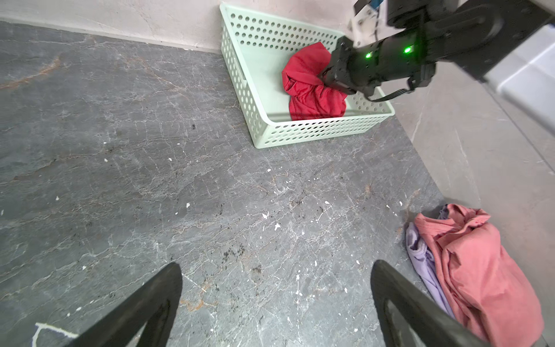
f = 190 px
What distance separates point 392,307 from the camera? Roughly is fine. 3 in
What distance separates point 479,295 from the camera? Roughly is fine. 14 in
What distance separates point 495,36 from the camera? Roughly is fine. 7 in
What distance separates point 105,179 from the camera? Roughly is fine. 9 in
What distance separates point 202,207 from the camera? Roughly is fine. 11 in
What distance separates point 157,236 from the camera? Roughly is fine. 9 in
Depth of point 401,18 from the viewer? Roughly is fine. 10 in
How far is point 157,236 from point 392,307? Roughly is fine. 10 in
